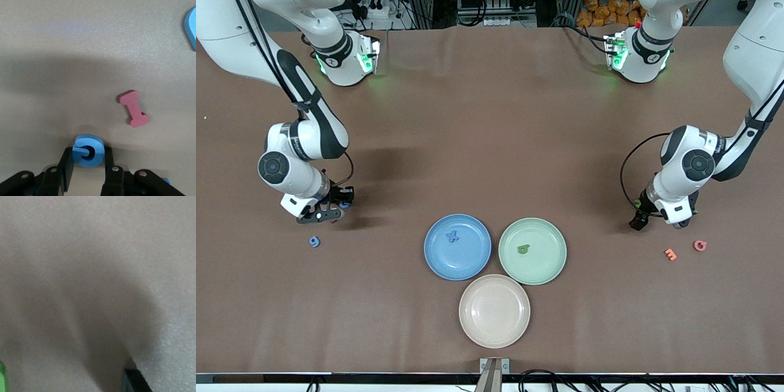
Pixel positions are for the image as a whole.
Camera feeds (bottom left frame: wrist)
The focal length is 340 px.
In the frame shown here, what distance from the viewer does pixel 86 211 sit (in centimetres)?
13.2

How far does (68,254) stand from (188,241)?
4.8 cm

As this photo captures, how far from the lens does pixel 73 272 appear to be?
5.42 inches

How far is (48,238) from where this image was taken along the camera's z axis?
5.21 inches

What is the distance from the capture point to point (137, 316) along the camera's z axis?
14.7cm

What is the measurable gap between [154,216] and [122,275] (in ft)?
0.09

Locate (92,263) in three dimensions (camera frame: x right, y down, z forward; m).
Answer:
(-0.002, -0.012, 0.138)

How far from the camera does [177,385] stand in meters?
0.16

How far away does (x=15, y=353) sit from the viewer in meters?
0.14

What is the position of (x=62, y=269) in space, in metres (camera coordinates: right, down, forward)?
(-0.014, -0.010, 0.137)

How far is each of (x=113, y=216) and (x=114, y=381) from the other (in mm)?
70

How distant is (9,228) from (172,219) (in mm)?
64

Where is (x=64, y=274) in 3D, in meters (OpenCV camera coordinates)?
(-0.014, -0.008, 0.137)

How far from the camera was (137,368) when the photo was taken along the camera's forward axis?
0.15 metres

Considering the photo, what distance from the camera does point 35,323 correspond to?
0.464 ft

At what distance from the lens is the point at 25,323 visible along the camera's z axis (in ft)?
0.46
